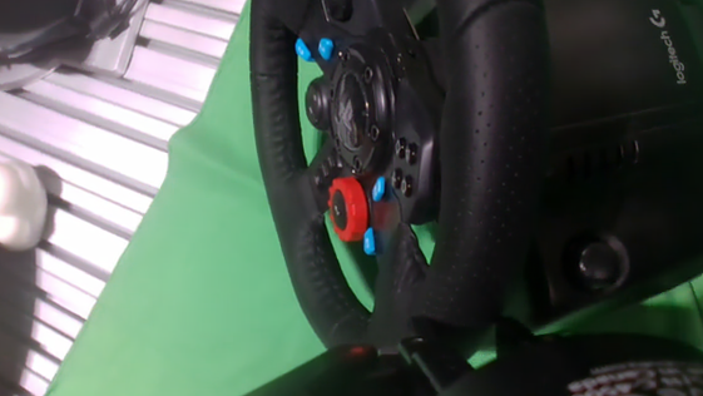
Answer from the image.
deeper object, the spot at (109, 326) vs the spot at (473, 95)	The spot at (109, 326)
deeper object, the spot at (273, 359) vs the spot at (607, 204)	The spot at (273, 359)
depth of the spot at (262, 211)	493 mm
